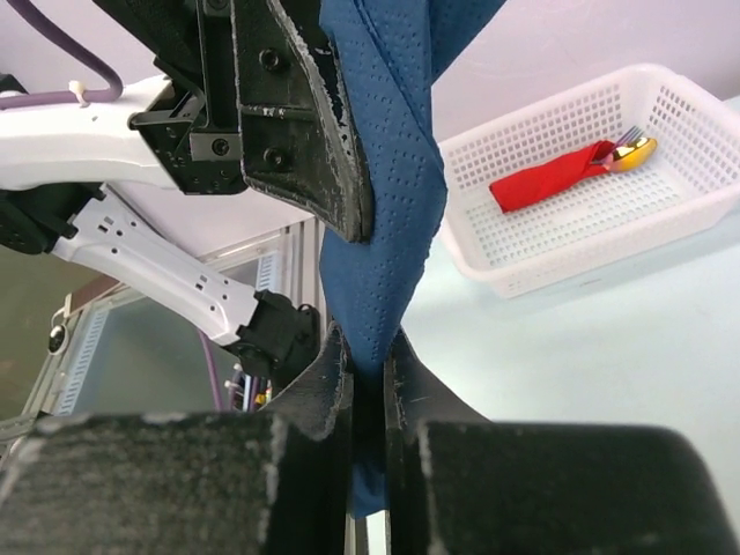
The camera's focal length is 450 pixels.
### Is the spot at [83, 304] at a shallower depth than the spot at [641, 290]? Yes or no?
No.

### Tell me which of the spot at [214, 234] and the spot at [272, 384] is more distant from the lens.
The spot at [214, 234].

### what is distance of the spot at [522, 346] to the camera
53.5 cm.

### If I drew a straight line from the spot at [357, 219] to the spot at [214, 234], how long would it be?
79.9 cm.

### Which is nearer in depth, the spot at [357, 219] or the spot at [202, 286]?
The spot at [357, 219].

